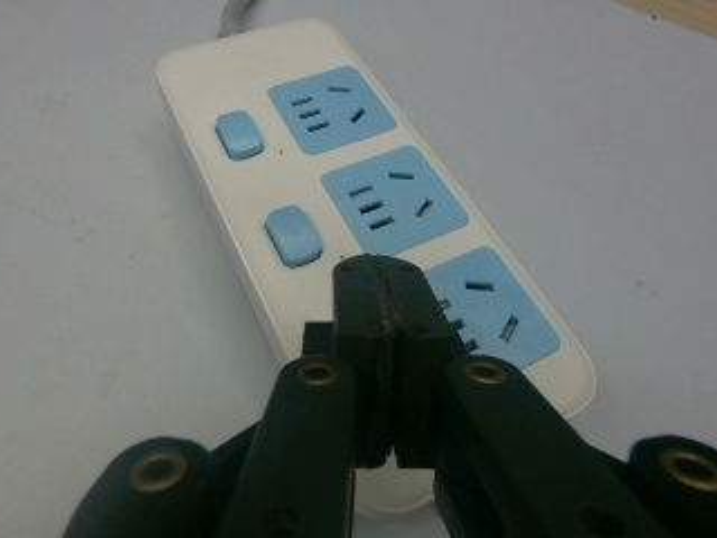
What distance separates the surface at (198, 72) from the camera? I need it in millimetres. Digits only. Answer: 166
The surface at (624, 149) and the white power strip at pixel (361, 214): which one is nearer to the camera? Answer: white power strip at pixel (361, 214)
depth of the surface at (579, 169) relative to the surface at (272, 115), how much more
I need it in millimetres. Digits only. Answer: 43
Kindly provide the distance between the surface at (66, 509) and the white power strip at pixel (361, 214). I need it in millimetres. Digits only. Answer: 111
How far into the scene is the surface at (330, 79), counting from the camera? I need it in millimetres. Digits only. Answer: 170
